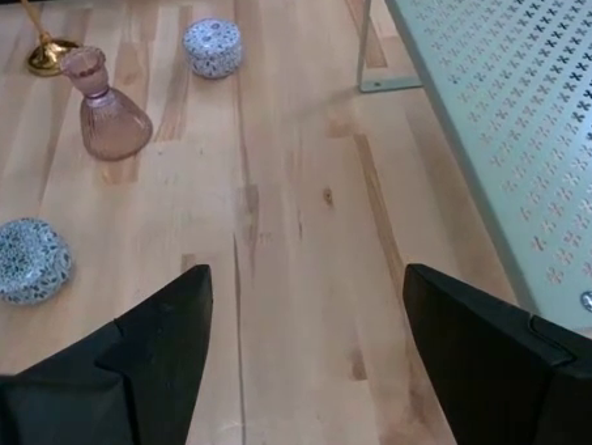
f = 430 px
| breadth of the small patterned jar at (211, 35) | 0.056 meters |
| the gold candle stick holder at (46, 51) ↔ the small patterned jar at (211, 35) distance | 0.208 meters |
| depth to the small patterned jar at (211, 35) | 0.442 meters |
